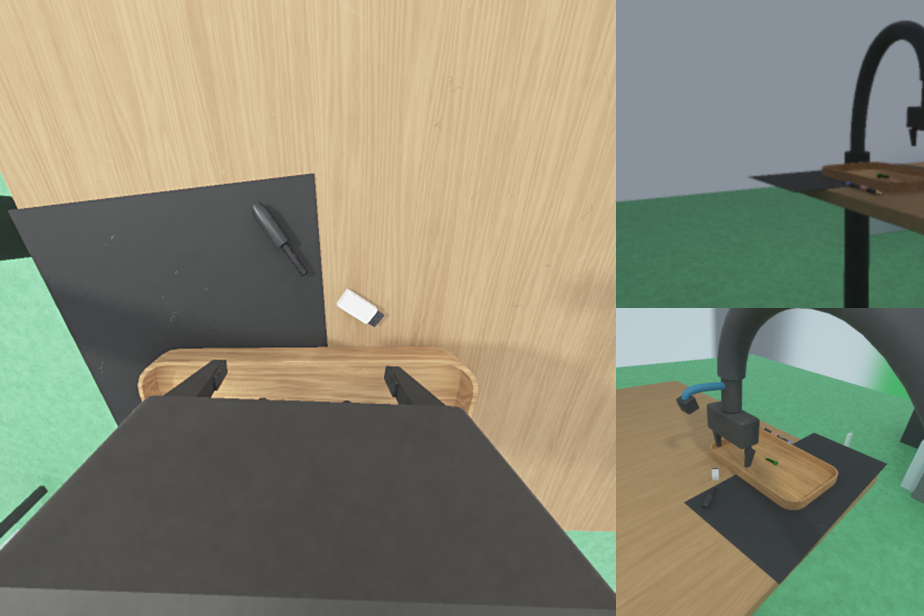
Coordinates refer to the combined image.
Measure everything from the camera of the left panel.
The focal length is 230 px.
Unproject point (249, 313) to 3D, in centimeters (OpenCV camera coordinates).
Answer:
(-5.5, 0.6, 21.2)

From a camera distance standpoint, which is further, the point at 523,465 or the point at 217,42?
the point at 523,465

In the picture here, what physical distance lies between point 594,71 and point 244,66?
22.2 centimetres

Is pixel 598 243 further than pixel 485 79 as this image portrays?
Yes

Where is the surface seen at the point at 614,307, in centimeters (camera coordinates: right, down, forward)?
(26.1, 0.0, 19.4)

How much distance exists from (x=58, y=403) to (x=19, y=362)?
32.5cm

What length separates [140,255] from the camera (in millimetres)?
198

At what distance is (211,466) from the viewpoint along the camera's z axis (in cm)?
6.2

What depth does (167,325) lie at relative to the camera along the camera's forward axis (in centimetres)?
22.1

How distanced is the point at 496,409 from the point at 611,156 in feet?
0.740

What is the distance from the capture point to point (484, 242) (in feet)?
0.594

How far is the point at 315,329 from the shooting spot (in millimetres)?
214

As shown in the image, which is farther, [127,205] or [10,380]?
[10,380]

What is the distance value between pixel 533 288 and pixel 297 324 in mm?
204

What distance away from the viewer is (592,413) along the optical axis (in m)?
0.232

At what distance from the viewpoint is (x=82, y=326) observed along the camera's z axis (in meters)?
0.227

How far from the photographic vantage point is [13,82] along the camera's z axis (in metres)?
0.160

